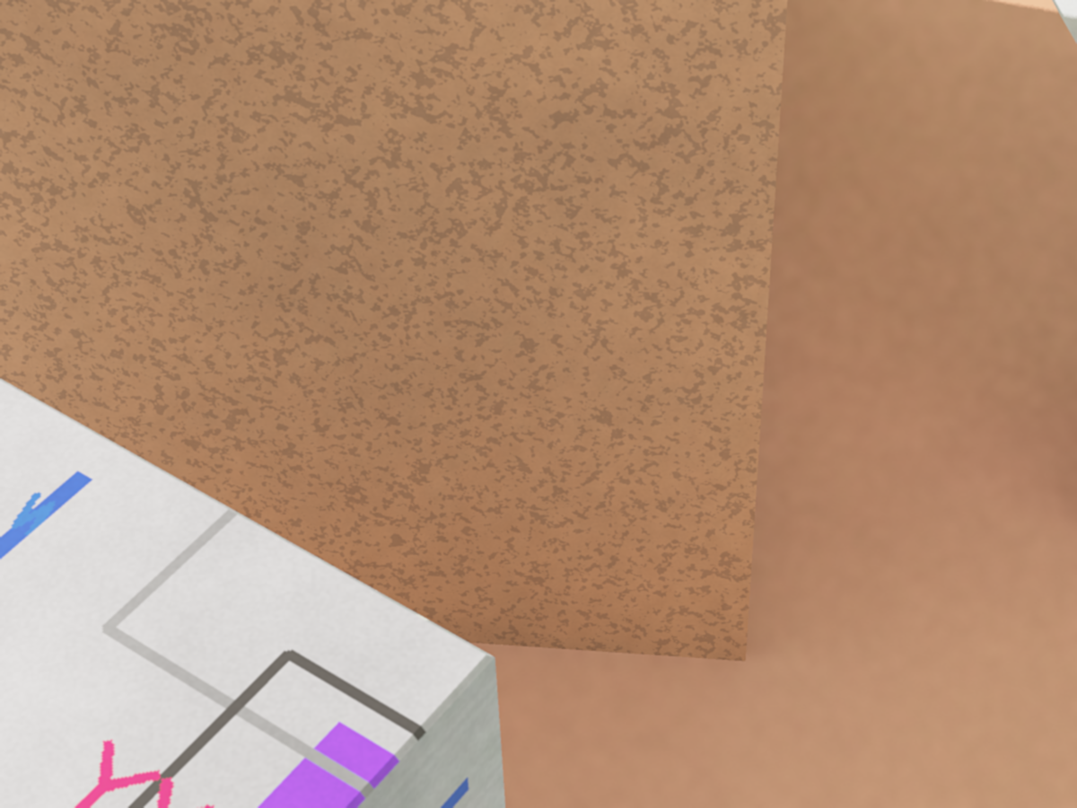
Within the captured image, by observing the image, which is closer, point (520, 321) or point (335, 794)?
point (335, 794)

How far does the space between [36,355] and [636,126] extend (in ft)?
0.494

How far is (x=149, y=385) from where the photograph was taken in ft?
1.579

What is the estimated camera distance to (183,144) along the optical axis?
0.431 meters

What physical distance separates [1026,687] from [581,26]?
0.699ft

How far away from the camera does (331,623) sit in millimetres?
280

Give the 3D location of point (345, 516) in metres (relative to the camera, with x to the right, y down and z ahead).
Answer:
(-0.045, 0.026, 0.506)

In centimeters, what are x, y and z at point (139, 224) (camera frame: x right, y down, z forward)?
(-8.2, -3.7, 44.7)

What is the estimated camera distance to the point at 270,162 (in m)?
0.432

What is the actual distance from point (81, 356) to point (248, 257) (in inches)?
2.07

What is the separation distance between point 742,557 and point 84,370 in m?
0.156

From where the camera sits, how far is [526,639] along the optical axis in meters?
0.532

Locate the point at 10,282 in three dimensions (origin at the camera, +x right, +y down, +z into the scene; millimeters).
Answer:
(-113, -26, 463)

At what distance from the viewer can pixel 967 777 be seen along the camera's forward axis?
1.649ft

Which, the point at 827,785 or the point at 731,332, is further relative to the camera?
the point at 827,785

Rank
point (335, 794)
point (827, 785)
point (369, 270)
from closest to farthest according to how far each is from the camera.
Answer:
point (335, 794), point (369, 270), point (827, 785)

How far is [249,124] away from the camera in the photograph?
0.425 meters

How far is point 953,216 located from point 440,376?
0.757 feet

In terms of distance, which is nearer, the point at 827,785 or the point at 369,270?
the point at 369,270

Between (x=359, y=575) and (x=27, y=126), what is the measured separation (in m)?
0.144

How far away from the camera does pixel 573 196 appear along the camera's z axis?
16.90 inches

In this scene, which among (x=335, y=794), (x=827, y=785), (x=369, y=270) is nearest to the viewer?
(x=335, y=794)

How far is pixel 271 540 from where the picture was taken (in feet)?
0.951
